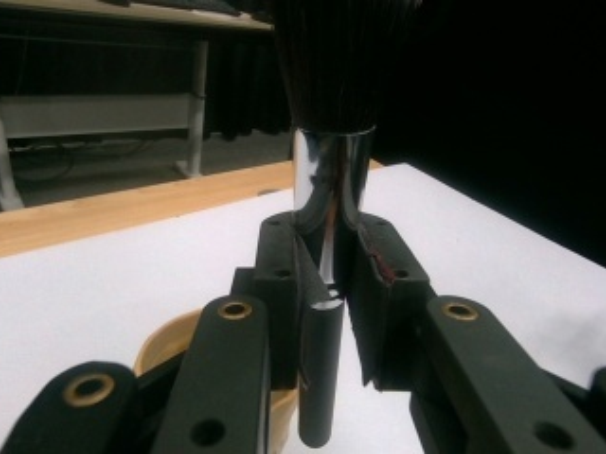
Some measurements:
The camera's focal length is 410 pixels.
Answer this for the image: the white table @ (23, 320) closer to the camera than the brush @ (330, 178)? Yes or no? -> No.
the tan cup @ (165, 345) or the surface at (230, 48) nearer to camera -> The tan cup @ (165, 345).
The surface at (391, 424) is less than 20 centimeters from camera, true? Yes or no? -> No.
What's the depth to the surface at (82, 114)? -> 147.9 centimeters.
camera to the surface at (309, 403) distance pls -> 10.3 centimeters.
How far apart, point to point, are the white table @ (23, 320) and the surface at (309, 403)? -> 24.6 centimeters.
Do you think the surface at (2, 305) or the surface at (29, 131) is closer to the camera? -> The surface at (2, 305).
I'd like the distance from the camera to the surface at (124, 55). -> 151.5 centimeters.
